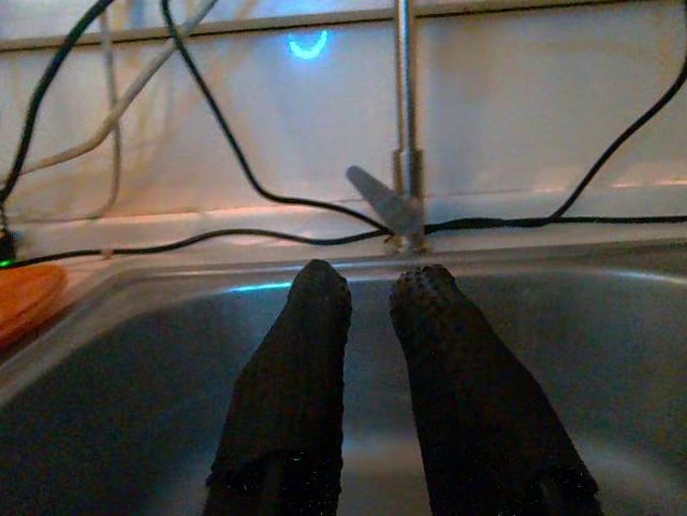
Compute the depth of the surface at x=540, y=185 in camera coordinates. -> ~423 millimetres
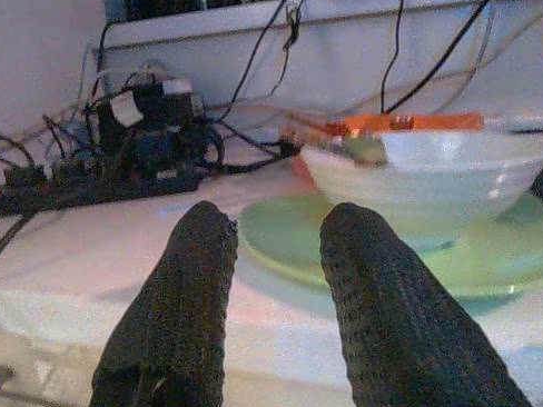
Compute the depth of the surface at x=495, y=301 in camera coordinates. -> ~246 millimetres
